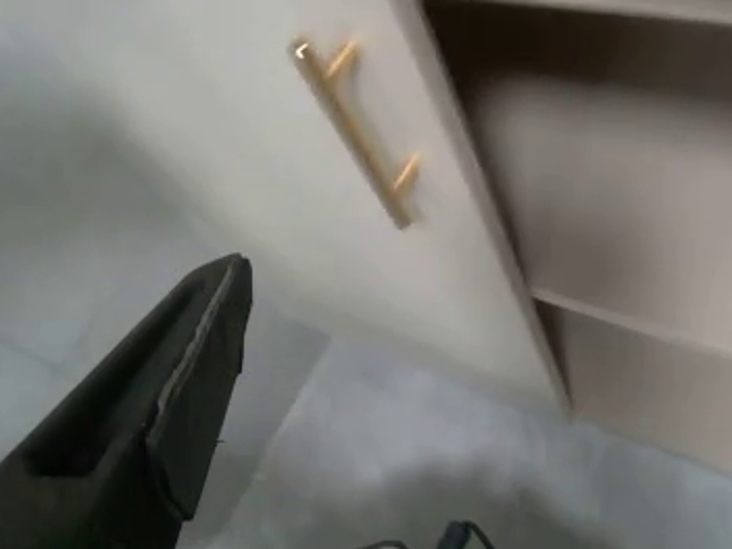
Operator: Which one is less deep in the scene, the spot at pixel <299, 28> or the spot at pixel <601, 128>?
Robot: the spot at pixel <299, 28>
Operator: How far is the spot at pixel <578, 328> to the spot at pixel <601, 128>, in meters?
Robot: approx. 0.272 meters
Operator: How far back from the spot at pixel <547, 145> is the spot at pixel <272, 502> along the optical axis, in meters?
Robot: approx. 0.427 meters
